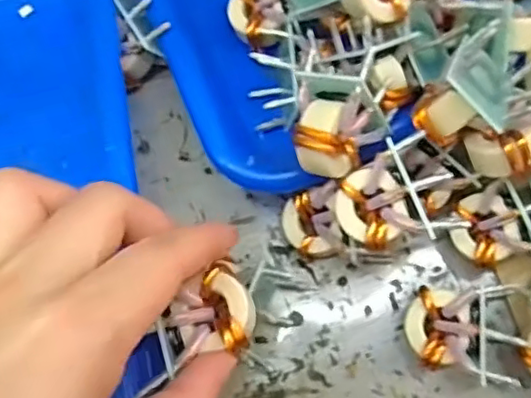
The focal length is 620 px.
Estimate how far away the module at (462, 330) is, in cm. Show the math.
Opposite edges: (406, 341), (523, 341)
Actual size ~ 4.5 cm
Size in the image = 523 - 406 = 117 px
Distance from the camera = focal length * actual size / size in the image = 620 * 4.5 / 117 = 23.8 cm
